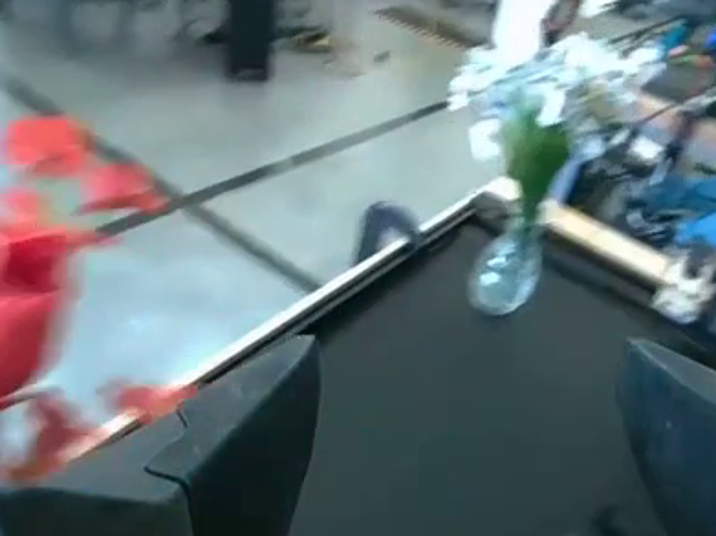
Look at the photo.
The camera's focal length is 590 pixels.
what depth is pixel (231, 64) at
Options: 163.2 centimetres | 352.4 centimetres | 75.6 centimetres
352.4 centimetres
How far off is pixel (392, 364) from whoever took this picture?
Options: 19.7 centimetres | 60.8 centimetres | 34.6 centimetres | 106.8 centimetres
60.8 centimetres
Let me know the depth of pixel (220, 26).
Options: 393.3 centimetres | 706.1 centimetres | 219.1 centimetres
393.3 centimetres
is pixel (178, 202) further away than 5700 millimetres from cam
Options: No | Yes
No
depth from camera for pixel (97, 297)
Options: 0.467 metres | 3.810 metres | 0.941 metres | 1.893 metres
1.893 metres
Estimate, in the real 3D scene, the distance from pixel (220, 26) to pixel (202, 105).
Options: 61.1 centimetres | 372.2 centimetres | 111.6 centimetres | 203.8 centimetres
111.6 centimetres
